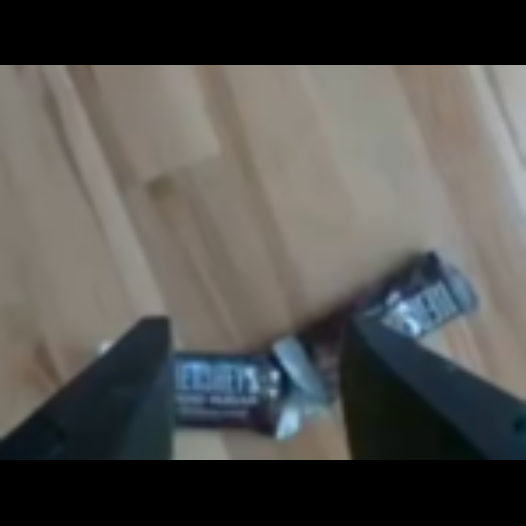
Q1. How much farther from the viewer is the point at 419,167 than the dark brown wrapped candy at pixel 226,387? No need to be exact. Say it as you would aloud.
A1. Two inches

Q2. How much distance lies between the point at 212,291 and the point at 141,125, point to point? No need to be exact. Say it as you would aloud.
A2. Three inches

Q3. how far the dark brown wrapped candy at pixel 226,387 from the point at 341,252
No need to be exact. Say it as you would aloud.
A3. Three inches

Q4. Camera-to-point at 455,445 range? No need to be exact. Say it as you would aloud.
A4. Three inches

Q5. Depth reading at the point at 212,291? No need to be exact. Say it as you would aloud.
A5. Eleven inches

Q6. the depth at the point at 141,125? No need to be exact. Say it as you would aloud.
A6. Eleven inches

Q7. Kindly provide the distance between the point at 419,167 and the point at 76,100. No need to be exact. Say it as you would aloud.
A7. Six inches

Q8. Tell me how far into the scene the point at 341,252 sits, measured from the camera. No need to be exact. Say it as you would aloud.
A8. Twelve inches

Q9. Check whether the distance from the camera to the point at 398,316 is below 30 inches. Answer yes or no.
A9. Yes

